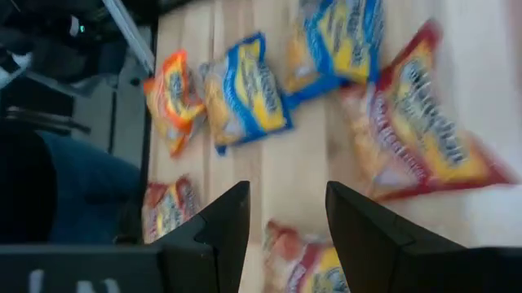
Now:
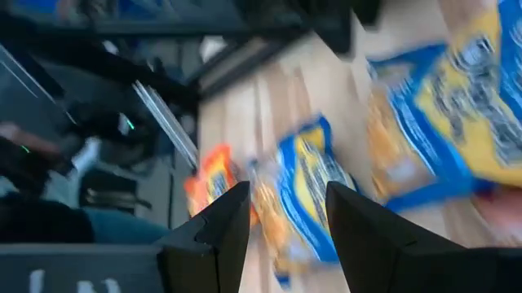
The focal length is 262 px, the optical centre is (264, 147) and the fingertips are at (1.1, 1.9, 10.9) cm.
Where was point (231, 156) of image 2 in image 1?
[186, 60]
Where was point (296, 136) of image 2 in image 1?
[240, 45]
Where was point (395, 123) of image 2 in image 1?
[304, 39]
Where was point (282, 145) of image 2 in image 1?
[229, 52]
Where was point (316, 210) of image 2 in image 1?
[248, 99]
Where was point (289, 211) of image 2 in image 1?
[229, 100]
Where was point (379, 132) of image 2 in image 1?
[294, 45]
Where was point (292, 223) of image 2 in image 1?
[231, 108]
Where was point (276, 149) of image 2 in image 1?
[224, 55]
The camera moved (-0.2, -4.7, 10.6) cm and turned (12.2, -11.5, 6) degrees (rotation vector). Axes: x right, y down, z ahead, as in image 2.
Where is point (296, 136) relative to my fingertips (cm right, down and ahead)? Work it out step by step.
Match in image 1: (240, 45)
Lens distortion: small
Corrected for the turn = (240, 45) rotated by (-12.2, 11.5, -6) degrees = (286, 105)
Parallax in y = 105 - 136 = -31 px
Pixels from centre = 105 - 147 = -42 px
Depth = (focal length * move down - pixels from centre * move ahead) / parallax = (262 * (-4.7) - (-42) * 10.6) / (-31) = (-1231.4 - (-445.2)) / (-31) = -786.2 / (-31) = 25.4 cm
Right of the camera = (x - centre x) * depth / focal length = (296 - 264) * 25.4 / 262 = 3.1 cm
Down from the camera = (y - centre y) * depth / focal length = (136 - 147) * 25.4 / 262 = -1.1 cm
From the fingertips = (right, down, depth) - fingertips = (3.1, -1.1, 25.4) - (1.1, 1.9, 10.9) = (2.0, -3.0, 14.5) cm
Would closing now pinch that exact spot? no
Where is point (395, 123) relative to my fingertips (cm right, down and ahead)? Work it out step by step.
Match in image 1: (304, 39)
Lens distortion: small
Corrected for the turn = (304, 39) rotated by (-12.2, 11.5, -6) degrees = (347, 90)
Parallax in x = 347 - 395 = -48 px
Pixels from centre = 347 - 264 = 83 px
Depth = (focal length * move right - pixels from centre * move ahead) / parallax = (262 * (-0.2) - 83 * 10.6) / (-48) = (-52.4 - 879.8) / (-48) = -932.2 / (-48) = 19.4 cm
Right of the camera = (x - centre x) * depth / focal length = (395 - 264) * 19.4 / 262 = 9.7 cm
Down from the camera = (y - centre y) * depth / focal length = (123 - 147) * 19.4 / 262 = -1.8 cm
From the fingertips = (right, down, depth) - fingertips = (9.7, -1.8, 19.4) - (1.1, 1.9, 10.9) = (8.6, -3.7, 8.5) cm
Would closing now pinch that exact spot? no
